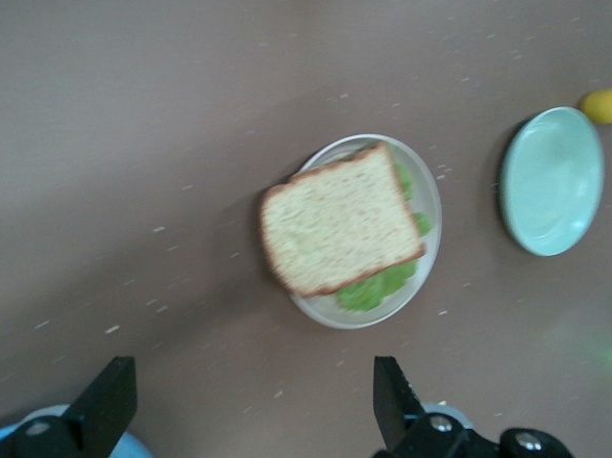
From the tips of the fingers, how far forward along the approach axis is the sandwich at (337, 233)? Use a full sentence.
Along the gripper's pointing direction, the sandwich at (337, 233) lies ahead of the fingertips by 20.1 cm.
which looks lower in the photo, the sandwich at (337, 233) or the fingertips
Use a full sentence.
In the photo, the fingertips appear lower than the sandwich at (337, 233).
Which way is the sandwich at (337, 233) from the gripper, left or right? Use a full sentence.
Aligning the TCP with the sandwich at (337, 233) requires a shift to the right.
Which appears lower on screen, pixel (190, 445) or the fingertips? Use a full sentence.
In the picture, pixel (190, 445) appears lower than the fingertips.
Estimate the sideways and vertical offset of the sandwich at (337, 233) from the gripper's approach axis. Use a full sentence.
To center the sandwich at (337, 233) on the tool axis, the gripper moves 5.9 cm to the right and 2.6 cm up.
